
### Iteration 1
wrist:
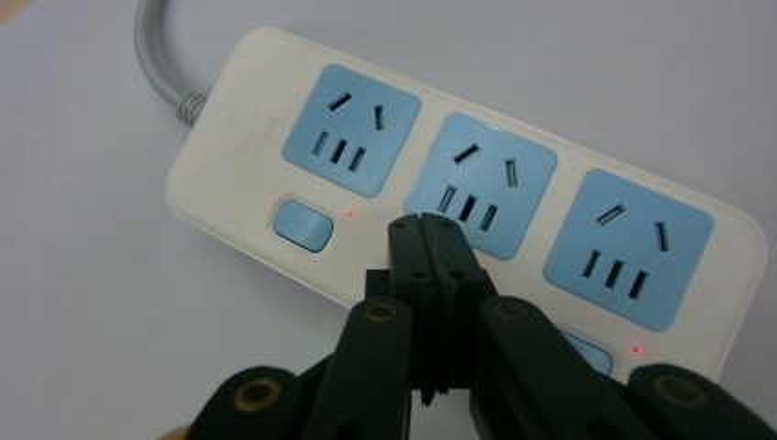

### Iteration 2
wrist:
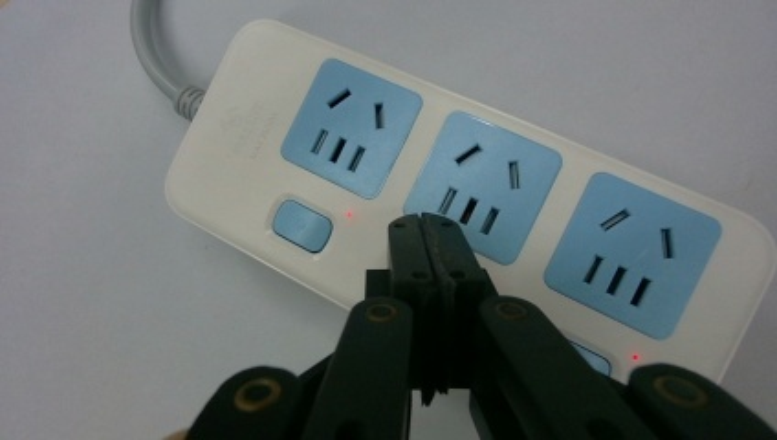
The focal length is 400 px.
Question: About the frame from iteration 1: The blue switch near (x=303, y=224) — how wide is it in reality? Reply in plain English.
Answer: roughly 1.1 cm

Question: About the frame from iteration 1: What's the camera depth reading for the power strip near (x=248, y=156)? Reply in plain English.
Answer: Somewhere near 12.4 cm.

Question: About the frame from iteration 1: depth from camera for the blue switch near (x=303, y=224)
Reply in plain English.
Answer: About 11.8 cm.

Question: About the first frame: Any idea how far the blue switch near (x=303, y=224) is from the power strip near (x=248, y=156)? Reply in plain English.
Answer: About 2.9 cm.

